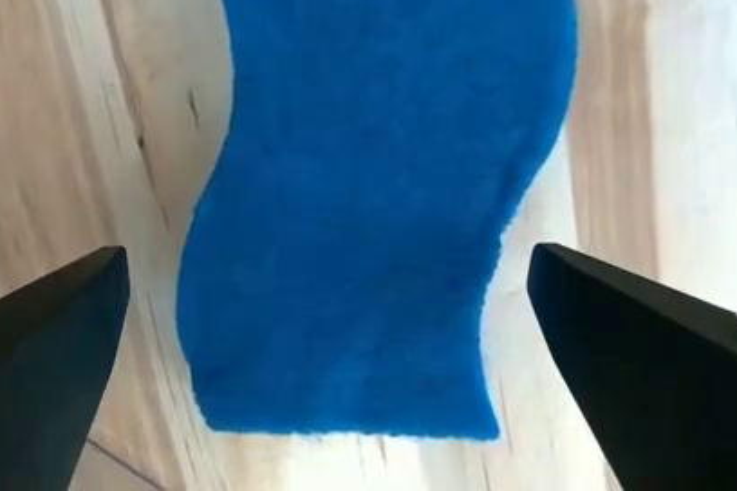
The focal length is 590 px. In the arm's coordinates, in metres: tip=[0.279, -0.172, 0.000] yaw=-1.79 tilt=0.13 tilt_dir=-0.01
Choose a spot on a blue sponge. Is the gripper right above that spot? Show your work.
Blue sponge: at (373, 166)
Spot straight below the gripper: (339, 253)
Gap right in the image ≈ 0.006 m
Gap up in the image ≈ 0.018 m
Image right, in the arm's axes = (cos(yaw), sin(yaw)) = (cos(-1.79), sin(-1.79)) = (-0.217, -0.976)
Image up, in the arm's axes = (-sin(yaw), cos(yaw)) = (0.976, -0.217)
Move = gap right × image right + gap up × image up = 0.006 × (-0.217, -0.976) + 0.018 × (0.976, -0.217) = (0.016, -0.010) m
New position = tip + move = (0.279, -0.172) + (0.016, -0.010) = (0.295, -0.182) m
Length of the move = √(0.016² + (-0.010)²) = 0.019 m
Lined up (within 0.02 m)? 0.019 < 0.02, so yes
